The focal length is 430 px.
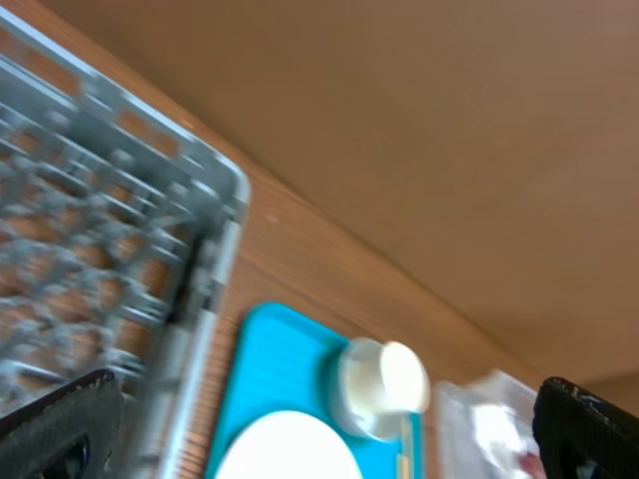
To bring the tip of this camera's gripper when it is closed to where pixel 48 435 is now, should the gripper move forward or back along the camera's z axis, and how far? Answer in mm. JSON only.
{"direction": "back", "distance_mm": 23}

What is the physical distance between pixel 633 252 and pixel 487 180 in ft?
0.981

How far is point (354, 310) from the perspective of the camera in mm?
639

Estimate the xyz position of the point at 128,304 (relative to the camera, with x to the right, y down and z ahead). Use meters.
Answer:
(-0.169, 0.057, 0.385)

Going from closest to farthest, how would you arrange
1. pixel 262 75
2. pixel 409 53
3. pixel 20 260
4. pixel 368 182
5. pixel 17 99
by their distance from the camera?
pixel 20 260 → pixel 17 99 → pixel 409 53 → pixel 262 75 → pixel 368 182

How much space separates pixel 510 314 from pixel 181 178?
693mm

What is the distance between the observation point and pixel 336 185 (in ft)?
2.121

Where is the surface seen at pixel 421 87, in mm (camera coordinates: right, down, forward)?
(122, -182, 512)

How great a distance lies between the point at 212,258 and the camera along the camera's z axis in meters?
0.394

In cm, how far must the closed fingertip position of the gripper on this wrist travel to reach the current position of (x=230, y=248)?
30.9

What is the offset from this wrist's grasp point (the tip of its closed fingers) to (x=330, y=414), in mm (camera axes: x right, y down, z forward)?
(12, 174, 418)

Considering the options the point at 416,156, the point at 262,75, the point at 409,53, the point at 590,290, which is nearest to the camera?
the point at 409,53

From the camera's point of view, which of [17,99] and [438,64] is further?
[438,64]

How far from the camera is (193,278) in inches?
15.90

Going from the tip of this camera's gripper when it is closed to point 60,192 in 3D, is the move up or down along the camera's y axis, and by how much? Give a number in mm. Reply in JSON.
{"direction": "up", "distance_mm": 77}

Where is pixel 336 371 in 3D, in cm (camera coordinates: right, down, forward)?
(2.0, 15.8, 51.5)

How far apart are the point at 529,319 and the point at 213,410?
0.683 meters

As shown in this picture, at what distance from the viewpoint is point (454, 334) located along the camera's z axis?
0.811 m

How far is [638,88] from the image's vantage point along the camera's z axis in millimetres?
480

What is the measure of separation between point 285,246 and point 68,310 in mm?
289

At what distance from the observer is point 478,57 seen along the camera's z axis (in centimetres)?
47.7

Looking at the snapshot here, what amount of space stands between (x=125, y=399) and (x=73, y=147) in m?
0.243

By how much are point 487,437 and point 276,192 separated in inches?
20.33

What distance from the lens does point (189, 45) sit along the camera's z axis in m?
0.519

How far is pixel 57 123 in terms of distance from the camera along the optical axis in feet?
1.317

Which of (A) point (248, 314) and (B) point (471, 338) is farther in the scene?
(B) point (471, 338)

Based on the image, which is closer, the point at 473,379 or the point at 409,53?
the point at 409,53
